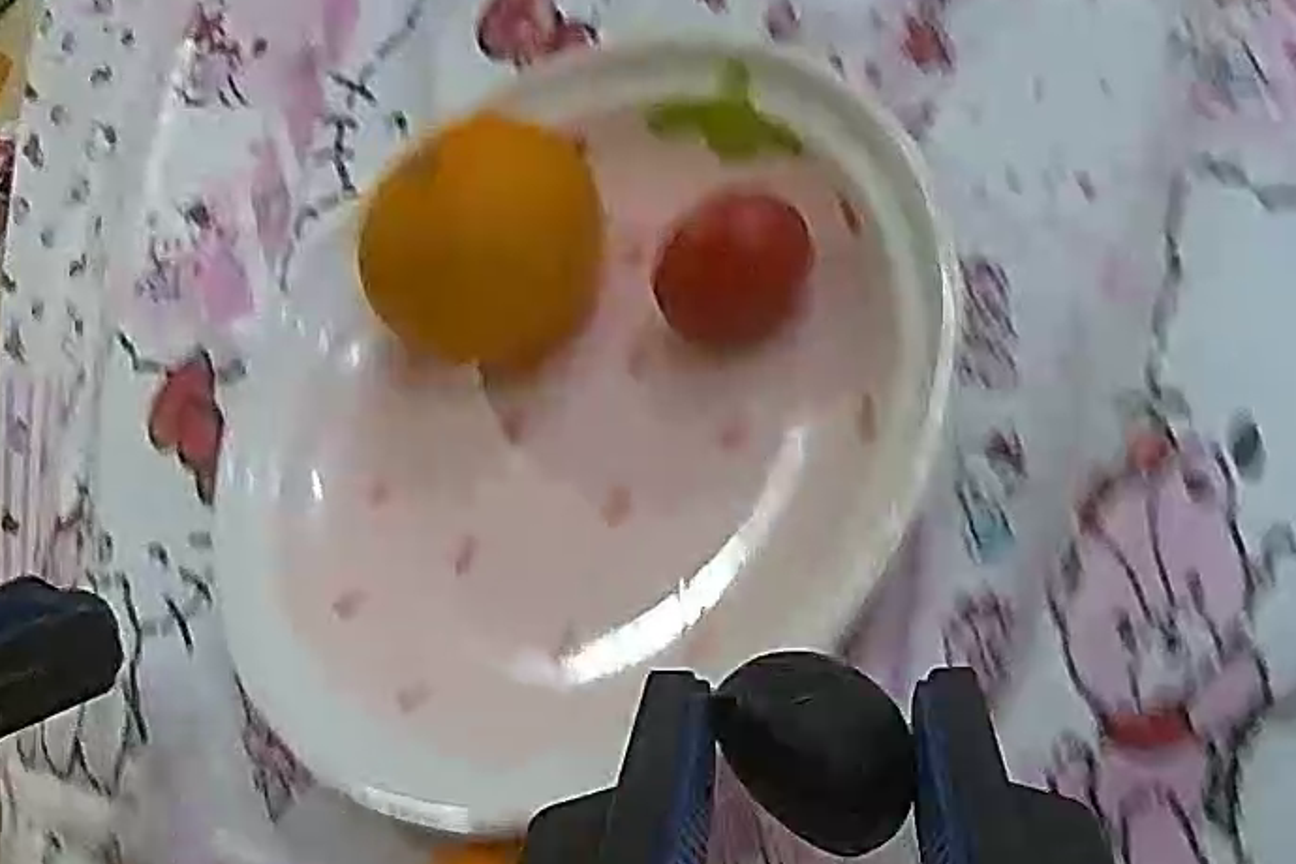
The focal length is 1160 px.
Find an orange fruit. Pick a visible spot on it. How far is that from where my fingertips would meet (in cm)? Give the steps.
Where the fingertips would meet: at (822, 734), depth ≈ 12.9 cm
Orange fruit: at (487, 228), depth ≈ 25.7 cm
Forward = object depth - fingertip depth = 25.7 - 12.9 = 12.8 cm
Right of the fingertips ≈ -7.6 cm
Down from the fingertips ≈ -7.9 cm
Total distance = sqrt(forward^2 + right^2 + down^2) = sqrt(12.8^2 + (-7.6)^2 + (-7.9)^2) = 16.9 cm
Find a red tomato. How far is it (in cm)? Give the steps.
Position in the image: (727, 278)
Edges: (706, 348), (758, 191)
Apparent span = sqrt((758 - 706)^2 + (348 - 191)^2) = 165 px
Actual span ≈ 3.7 cm
Depth = focal length * actual span / apparent span = 1160 * 3.7 / 165 = 26.0 cm
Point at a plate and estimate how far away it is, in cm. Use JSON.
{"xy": [457, 568], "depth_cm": 27.4}
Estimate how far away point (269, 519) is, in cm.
28.1
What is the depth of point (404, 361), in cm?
30.7
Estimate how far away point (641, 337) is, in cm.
28.1
